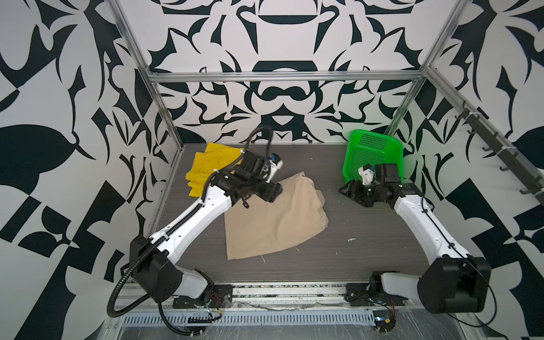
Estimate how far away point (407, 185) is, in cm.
59.7
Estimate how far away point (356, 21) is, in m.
0.81
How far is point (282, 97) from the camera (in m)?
1.06
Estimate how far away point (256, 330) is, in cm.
69.3
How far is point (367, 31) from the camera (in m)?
0.83
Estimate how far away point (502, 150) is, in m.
0.60
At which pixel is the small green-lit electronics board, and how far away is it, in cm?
(385, 320), 71.5 cm
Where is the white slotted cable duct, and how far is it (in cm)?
(299, 316), 72.1 cm
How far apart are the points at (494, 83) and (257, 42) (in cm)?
80.8
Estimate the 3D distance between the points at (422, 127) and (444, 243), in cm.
70.8
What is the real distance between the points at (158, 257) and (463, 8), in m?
1.20
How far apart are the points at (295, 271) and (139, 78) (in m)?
1.03
